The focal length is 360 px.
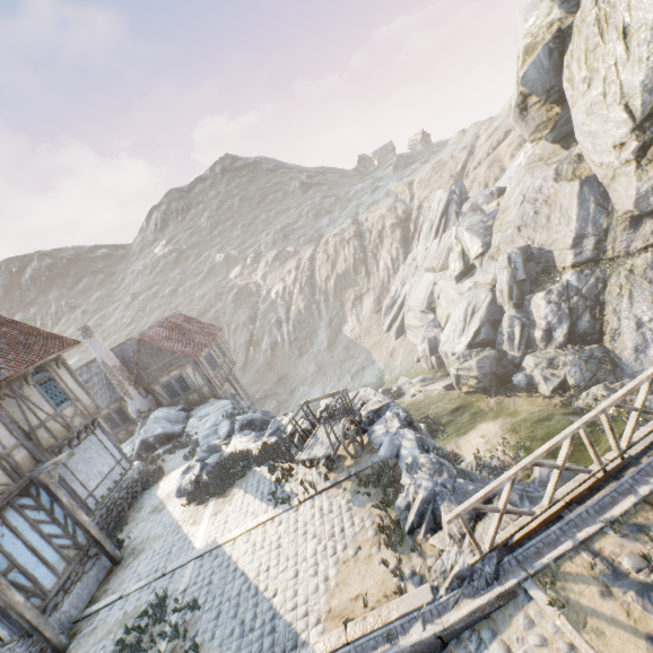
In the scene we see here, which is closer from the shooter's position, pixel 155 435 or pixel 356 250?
pixel 155 435

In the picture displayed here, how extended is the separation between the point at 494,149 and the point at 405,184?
58.7ft

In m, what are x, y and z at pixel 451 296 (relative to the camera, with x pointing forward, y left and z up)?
(32.68, -11.34, 2.69)

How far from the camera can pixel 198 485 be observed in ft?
45.1

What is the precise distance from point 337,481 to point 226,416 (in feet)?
33.3

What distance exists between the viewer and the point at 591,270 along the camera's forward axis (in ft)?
68.8

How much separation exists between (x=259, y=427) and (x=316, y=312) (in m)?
35.7

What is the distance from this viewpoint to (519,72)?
2454 centimetres

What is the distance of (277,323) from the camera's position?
53487 millimetres

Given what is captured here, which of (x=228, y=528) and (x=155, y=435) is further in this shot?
(x=155, y=435)

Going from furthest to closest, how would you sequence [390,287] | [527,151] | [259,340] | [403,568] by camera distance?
[259,340]
[390,287]
[527,151]
[403,568]

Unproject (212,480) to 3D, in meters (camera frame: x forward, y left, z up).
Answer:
(13.35, 4.20, -5.72)

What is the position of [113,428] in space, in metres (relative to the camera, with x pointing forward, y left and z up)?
(25.36, 14.88, -7.17)

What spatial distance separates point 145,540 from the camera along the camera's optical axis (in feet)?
40.8

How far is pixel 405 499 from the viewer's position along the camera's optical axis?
783 centimetres

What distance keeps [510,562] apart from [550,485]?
55.7 inches

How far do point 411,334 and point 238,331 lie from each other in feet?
96.9

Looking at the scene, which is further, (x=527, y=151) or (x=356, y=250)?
(x=356, y=250)

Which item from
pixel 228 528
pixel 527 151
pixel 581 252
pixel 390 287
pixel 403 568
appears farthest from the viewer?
pixel 390 287

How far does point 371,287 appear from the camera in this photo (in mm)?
49267

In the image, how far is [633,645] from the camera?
4234 mm

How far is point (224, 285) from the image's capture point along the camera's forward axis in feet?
239

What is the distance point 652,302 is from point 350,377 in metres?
25.9
